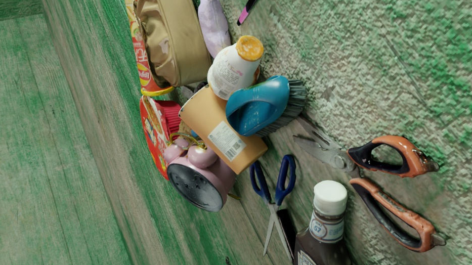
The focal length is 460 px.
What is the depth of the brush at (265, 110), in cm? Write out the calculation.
Opposite edges: (228, 122), (306, 91)
Actual size parallel to the image plane ≈ 10.4 cm
Size in the image = √((306 - 228)² + (122 - 91)²) = 84 px
Depth = focal length × actual size / size in the image = 460 × 10.4 / 84 = 57.0 cm
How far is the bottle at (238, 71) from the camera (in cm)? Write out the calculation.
Opposite edges: (208, 85), (263, 48)
Actual size parallel to the image plane ≈ 8.7 cm
Size in the image = √((263 - 208)² + (85 - 48)²) = 66 px
Depth = focal length × actual size / size in the image = 460 × 8.7 / 66 = 60.6 cm
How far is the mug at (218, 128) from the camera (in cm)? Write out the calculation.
Opposite edges: (191, 97), (254, 161)
Actual size parallel to the image plane ≈ 13.0 cm
Size in the image = √((254 - 191)² + (161 - 97)²) = 90 px
Depth = focal length × actual size / size in the image = 460 × 13.0 / 90 = 66.4 cm
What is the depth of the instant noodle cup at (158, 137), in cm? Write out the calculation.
Opposite edges: (166, 100), (166, 179)
Actual size parallel to the image plane ≈ 17.0 cm
Size in the image = 179 - 100 = 79 px
Depth = focal length × actual size / size in the image = 460 × 17.0 / 79 = 99.0 cm
